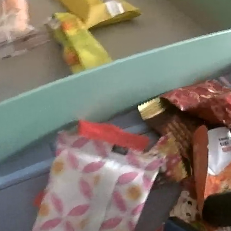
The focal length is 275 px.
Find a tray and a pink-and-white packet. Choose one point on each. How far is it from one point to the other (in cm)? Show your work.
Tray: pixel (6, 122), depth ≈ 16.1 cm
Pink-and-white packet: pixel (91, 207), depth ≈ 15.0 cm
Offset across the image ≈ 7.0 cm
Depth offset = 16.1 - 15.0 = 1.1 cm
Straight-line distance = √(offset across the image² + depth offset²) = √(7.0² + 1.1²) = 7.1 cm
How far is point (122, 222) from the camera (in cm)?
14.6
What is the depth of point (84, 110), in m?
0.184
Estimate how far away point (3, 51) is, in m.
0.227
